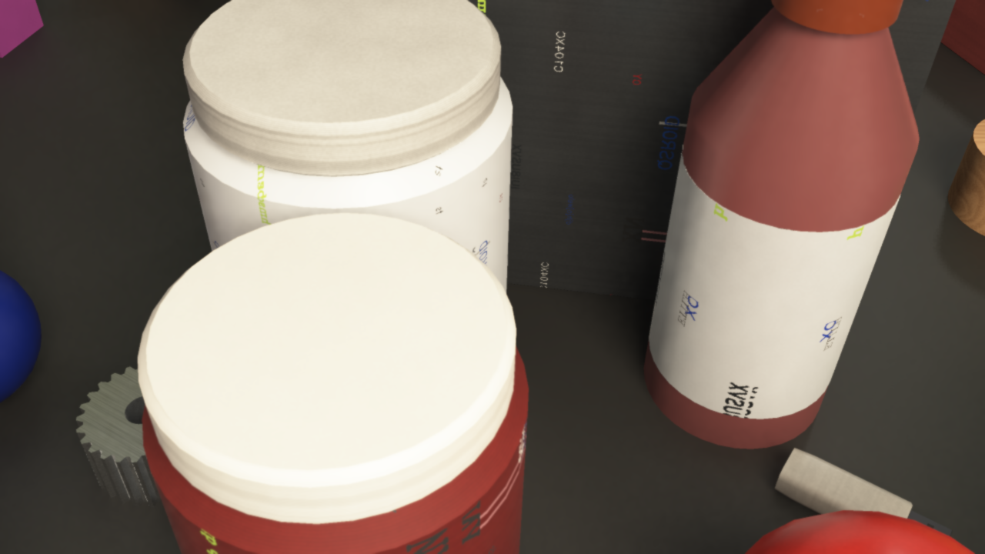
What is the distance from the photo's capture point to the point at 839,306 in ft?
0.879

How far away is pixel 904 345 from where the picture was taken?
34.0 centimetres

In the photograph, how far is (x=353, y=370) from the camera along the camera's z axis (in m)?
0.182

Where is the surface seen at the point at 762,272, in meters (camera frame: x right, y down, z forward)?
(0.072, -0.001, 0.257)

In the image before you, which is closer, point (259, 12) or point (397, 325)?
point (397, 325)

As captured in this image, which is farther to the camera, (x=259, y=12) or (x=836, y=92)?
(x=259, y=12)

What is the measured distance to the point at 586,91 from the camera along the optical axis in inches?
11.77

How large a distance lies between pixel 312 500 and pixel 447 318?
0.045 metres

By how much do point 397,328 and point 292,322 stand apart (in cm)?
2.1

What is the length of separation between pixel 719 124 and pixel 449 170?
0.070 meters

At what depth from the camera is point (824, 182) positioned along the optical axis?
0.770 feet

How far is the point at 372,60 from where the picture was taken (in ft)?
0.778

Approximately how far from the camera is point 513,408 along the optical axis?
198mm

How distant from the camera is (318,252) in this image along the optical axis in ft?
0.677

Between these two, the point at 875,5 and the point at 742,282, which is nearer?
the point at 875,5

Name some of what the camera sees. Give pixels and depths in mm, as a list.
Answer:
- jar [337, 395]: 178 mm

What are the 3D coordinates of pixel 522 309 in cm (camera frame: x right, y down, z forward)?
(1.1, 1.2, 35.0)

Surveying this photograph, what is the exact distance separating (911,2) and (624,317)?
0.139m
